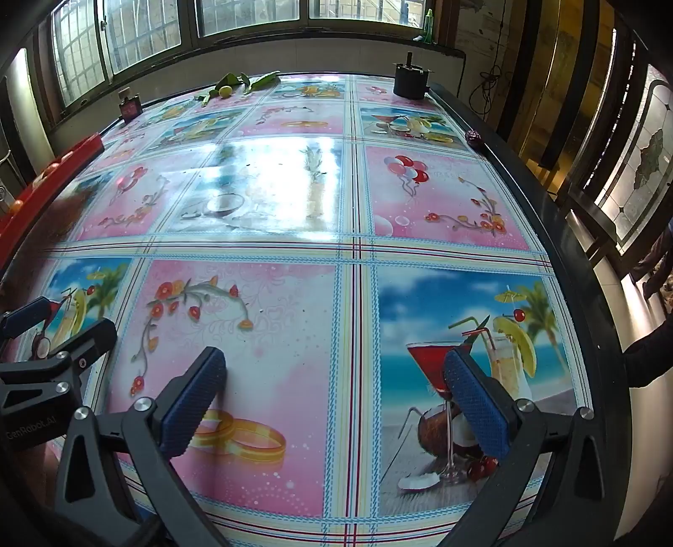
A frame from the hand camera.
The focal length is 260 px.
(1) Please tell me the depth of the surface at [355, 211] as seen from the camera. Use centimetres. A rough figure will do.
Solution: 17
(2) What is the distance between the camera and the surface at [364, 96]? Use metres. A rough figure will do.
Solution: 0.35
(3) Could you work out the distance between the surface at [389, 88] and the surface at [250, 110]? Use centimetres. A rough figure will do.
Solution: 28
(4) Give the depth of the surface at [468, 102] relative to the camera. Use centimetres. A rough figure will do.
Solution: 101
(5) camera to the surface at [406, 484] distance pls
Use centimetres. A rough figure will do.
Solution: 8
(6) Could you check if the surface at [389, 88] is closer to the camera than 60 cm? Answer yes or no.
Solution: yes
